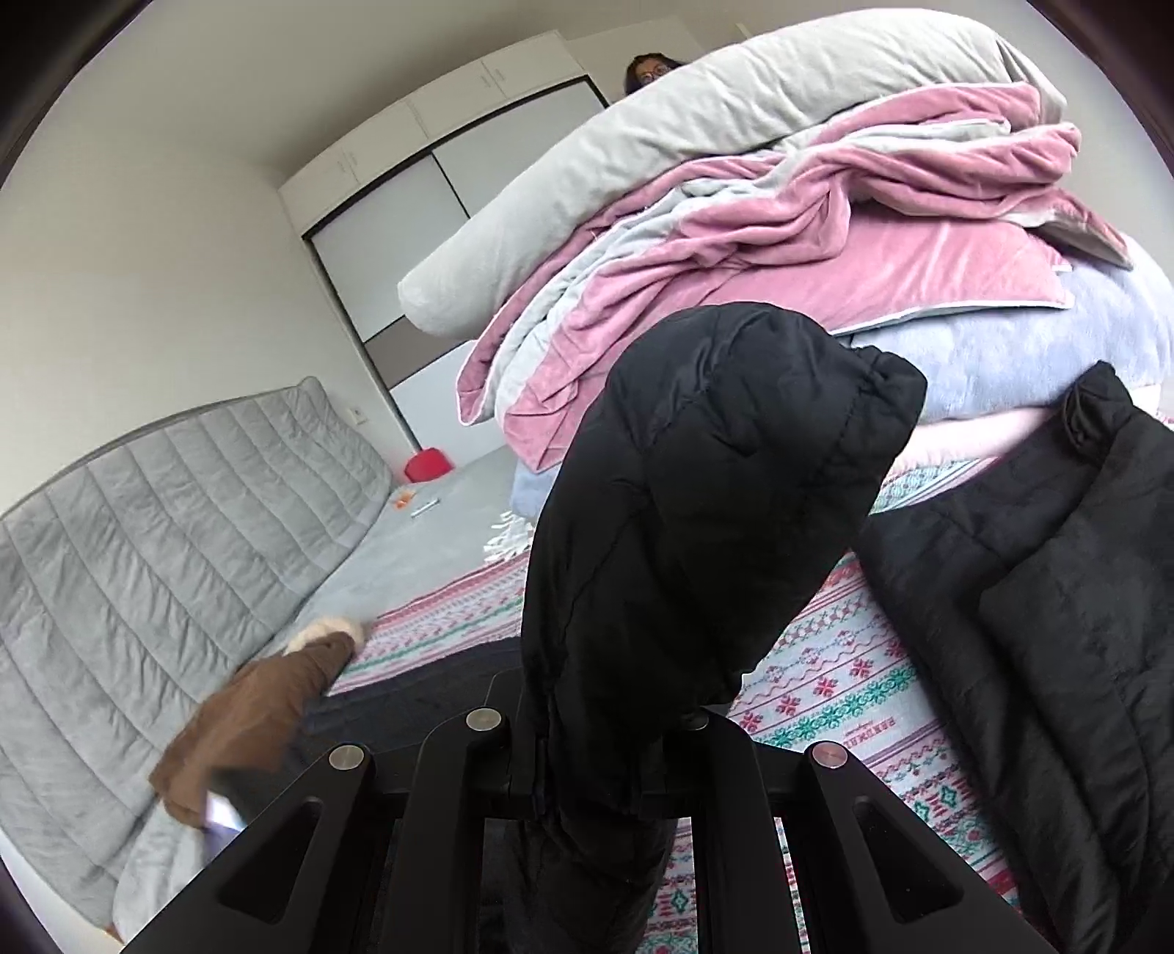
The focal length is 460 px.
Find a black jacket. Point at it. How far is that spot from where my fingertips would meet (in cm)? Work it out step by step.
Where the fingertips would meet: at (592, 639), depth ≈ 12.9 cm
Black jacket: at (731, 455), depth ≈ 6.2 cm
Ahead = object depth − fingertip depth = 6.2 − 12.9 = -6.7 cm
Right of the fingertips ≈ 1.9 cm
Down from the fingertips ≈ -4.5 cm
Distance = √(ahead² + right² + down²) = √((-6.7)² + 1.9² + (-4.5)²) = 8.3 cm
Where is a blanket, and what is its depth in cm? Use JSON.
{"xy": [540, 356], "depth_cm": 54.3}
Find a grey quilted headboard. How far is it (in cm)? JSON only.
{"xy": [218, 564], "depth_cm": 84.3}
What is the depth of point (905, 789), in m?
0.19
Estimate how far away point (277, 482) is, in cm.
117.5
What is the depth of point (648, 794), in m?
0.07
